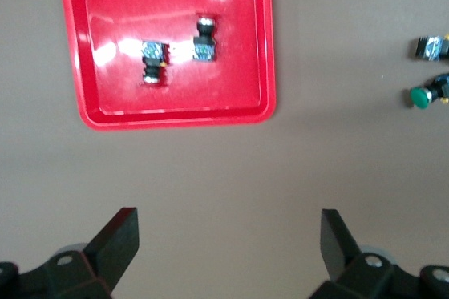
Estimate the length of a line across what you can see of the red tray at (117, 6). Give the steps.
Actual span: about 33.3 cm
Opposite edges: (69, 49), (272, 39)
Span in pixels = sqrt((272 - 69)^2 + (49 - 39)^2) = 203 px
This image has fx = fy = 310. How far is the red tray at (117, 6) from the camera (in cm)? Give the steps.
Depth = focal length * actual span / span in pixels = 310 * 33.3 / 203 = 50.9 cm
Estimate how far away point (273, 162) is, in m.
0.567
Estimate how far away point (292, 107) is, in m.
0.550
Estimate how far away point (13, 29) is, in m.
0.530
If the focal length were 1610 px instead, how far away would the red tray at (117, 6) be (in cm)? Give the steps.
Depth = focal length * actual span / span in pixels = 1610 * 33.3 / 203 = 264.1 cm
